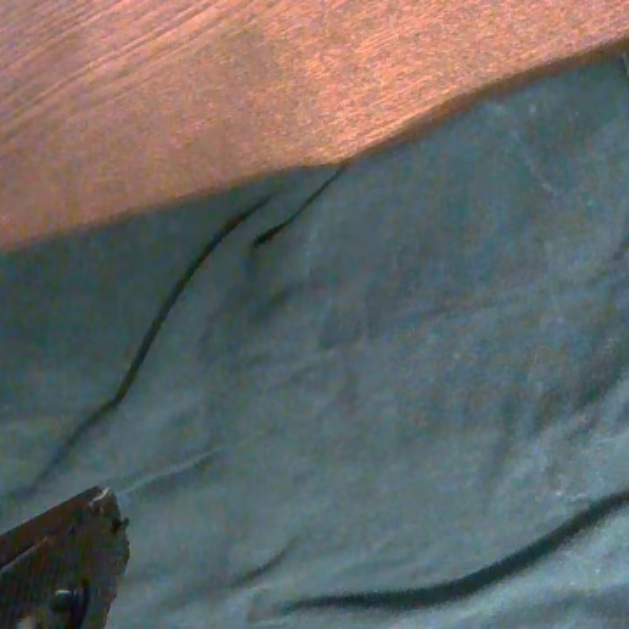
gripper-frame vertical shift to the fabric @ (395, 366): 5 cm down
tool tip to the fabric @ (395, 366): 15 cm
